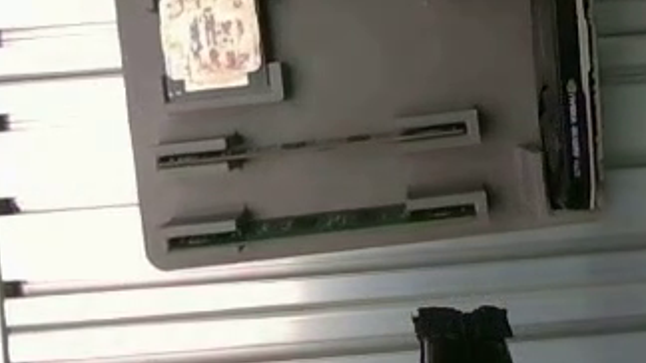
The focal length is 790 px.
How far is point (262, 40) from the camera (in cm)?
35.2
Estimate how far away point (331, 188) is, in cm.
36.3
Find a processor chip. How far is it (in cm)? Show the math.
Pixel: (208, 18)
Edges: (162, 39), (258, 28)
Size in pixels = √((258 − 162)² + (39 − 28)²) = 97 px
Physical size ≈ 4.3 cm
Depth = focal length × physical size / size in pixels = 790 × 4.3 / 97 = 35.0 cm
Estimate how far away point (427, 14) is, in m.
0.363
